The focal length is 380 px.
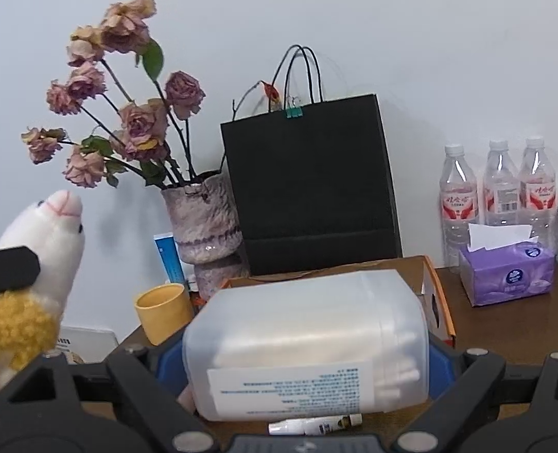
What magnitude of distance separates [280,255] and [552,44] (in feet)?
1.974

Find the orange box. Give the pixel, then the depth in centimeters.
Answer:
(440, 295), 43.1 centimeters

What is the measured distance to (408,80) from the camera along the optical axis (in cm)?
58.4

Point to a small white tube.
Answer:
(314, 425)

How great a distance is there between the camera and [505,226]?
1.801ft

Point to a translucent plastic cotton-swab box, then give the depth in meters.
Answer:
[307,342], 0.108 meters

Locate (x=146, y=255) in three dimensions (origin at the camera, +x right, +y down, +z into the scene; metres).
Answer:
(-0.323, 0.068, 0.898)

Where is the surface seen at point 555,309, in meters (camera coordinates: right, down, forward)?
(0.390, 0.115, 0.432)

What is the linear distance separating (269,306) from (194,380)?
3.5cm

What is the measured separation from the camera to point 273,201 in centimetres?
60.7

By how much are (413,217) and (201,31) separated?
0.537 metres

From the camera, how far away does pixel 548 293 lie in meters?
0.472

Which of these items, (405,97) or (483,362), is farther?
(405,97)

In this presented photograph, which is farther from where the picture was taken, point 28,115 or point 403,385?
point 28,115

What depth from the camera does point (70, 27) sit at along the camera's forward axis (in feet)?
2.495

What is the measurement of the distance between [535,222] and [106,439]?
0.653 metres

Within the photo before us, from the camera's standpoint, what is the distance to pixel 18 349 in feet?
0.454

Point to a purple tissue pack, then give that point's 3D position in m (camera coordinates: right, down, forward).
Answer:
(507, 275), at (0.325, 0.068, 0.474)

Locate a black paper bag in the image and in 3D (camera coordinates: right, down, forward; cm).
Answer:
[312, 187], at (5.0, -5.9, 57.8)

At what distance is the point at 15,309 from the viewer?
14.0cm

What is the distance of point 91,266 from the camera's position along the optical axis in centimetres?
99.0

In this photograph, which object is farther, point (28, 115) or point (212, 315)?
point (28, 115)
